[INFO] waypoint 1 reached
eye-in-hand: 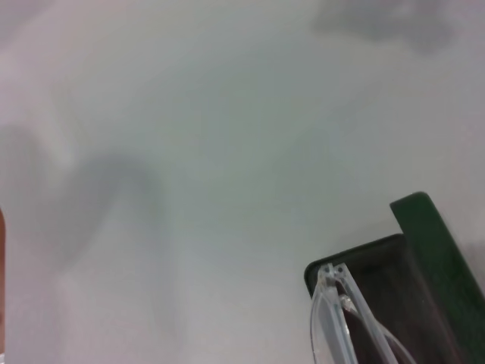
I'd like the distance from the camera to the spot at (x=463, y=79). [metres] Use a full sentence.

The distance from the camera to the spot at (x=463, y=79) is 0.296 metres.

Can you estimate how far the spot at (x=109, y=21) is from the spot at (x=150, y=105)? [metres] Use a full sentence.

The distance separating the spot at (x=150, y=105) and the spot at (x=109, y=21) is roughly 0.096 metres.

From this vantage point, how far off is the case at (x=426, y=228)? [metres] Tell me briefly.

The depth of the case at (x=426, y=228) is 0.186 metres.

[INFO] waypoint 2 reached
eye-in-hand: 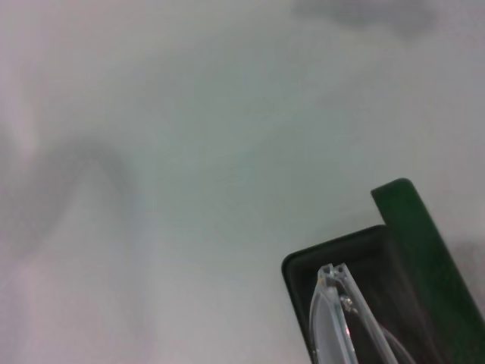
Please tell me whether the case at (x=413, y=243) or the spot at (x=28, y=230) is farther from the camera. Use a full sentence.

Depth comparison of the case at (x=413, y=243) and the spot at (x=28, y=230): the farther is the spot at (x=28, y=230).

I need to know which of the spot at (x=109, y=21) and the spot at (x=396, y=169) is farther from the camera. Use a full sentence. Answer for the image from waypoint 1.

Comparing the spot at (x=109, y=21) with the spot at (x=396, y=169), the object at greater depth is the spot at (x=109, y=21).

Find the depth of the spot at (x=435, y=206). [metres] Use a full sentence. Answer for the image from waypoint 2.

Relative to the camera, the spot at (x=435, y=206) sits at a depth of 0.253 metres.

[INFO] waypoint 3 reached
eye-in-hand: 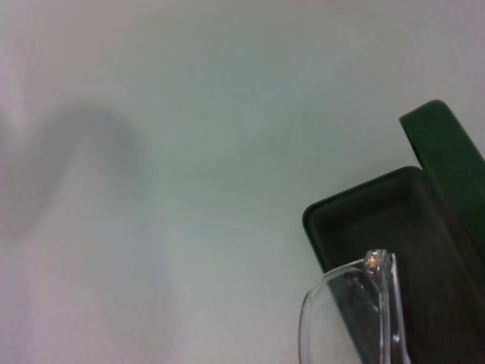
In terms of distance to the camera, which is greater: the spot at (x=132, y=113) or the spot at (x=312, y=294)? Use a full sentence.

Seen from the camera, of the spot at (x=132, y=113) and the spot at (x=312, y=294) the further one is the spot at (x=132, y=113).

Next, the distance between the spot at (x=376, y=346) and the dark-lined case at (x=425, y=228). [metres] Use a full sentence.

The distance separating the spot at (x=376, y=346) and the dark-lined case at (x=425, y=228) is roughly 0.057 metres.

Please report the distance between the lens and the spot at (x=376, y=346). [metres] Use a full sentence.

The distance between the lens and the spot at (x=376, y=346) is 0.197 metres.

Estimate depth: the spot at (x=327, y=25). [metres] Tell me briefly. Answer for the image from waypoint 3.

The scene depth at the spot at (x=327, y=25) is 0.273 metres.

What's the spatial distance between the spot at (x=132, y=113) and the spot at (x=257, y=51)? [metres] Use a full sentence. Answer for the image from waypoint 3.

The direct distance between the spot at (x=132, y=113) and the spot at (x=257, y=51) works out to 0.083 metres.

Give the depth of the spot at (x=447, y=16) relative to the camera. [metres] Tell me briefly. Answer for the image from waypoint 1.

The scene depth at the spot at (x=447, y=16) is 0.317 metres.

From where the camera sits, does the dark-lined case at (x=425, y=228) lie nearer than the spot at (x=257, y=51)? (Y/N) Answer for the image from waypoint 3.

Y

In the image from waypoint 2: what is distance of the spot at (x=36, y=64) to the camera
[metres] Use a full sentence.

Seen from the camera, the spot at (x=36, y=64) lies at a depth of 0.334 metres.

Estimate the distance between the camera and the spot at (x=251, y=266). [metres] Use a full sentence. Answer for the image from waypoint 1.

Seen from the camera, the spot at (x=251, y=266) lies at a depth of 0.270 metres.

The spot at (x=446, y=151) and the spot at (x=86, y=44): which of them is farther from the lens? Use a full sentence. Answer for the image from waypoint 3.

When the spot at (x=446, y=151) and the spot at (x=86, y=44) are compared by camera distance, the farther is the spot at (x=86, y=44).

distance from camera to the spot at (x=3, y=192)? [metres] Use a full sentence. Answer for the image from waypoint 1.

The estimated depth of the spot at (x=3, y=192) from the camera is 0.321 metres.

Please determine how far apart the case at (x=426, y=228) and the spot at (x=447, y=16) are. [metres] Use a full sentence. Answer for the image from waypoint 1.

The 3D distance between the case at (x=426, y=228) and the spot at (x=447, y=16) comes to 0.197 metres.

